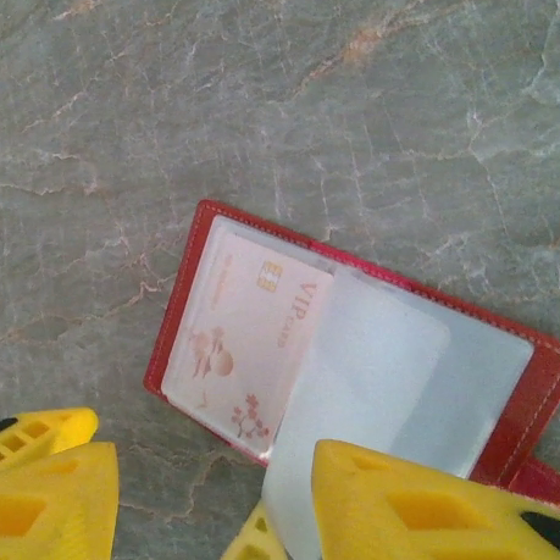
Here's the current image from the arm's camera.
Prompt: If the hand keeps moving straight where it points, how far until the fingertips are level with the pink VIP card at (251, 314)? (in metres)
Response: Roughly 0.117 m ahead of the tips.

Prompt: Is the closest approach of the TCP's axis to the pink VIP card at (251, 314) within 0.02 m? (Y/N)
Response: N.

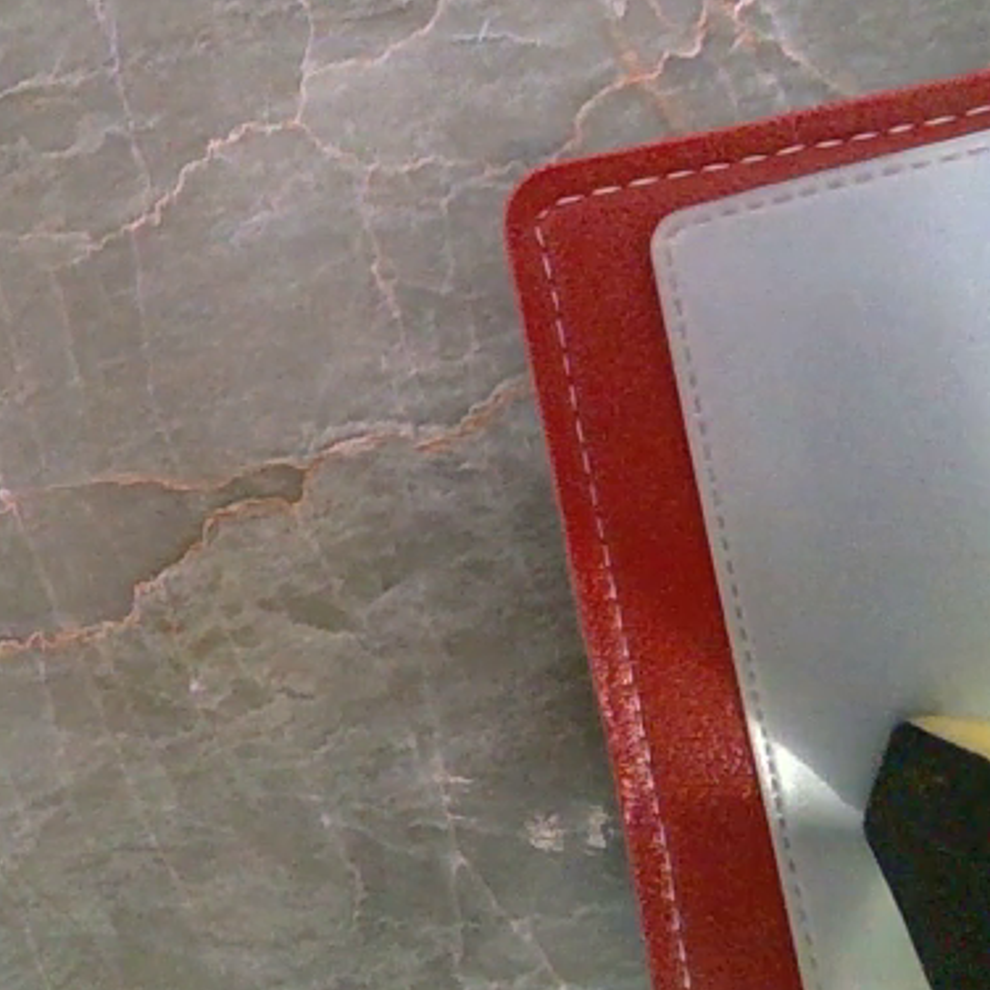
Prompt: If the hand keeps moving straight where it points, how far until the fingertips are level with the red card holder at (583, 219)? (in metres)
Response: Roughly 0.026 m ahead of the tips.

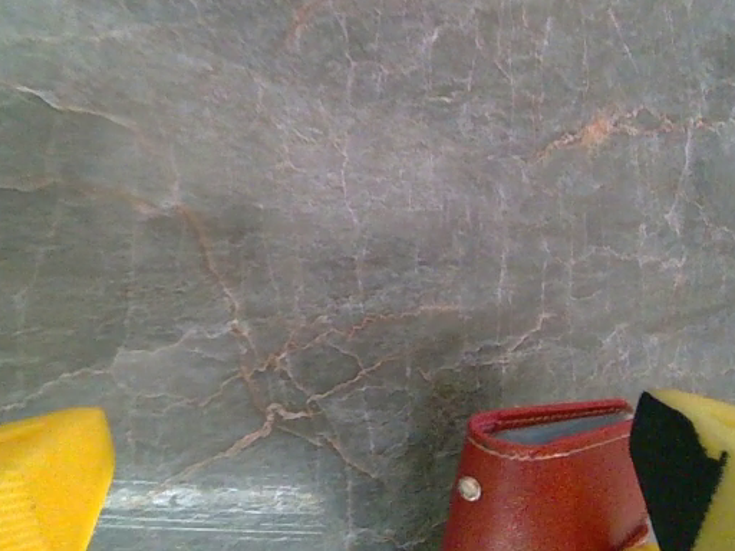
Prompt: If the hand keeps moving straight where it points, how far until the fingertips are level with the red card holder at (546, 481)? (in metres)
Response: Roughly 0.033 m ahead of the tips.

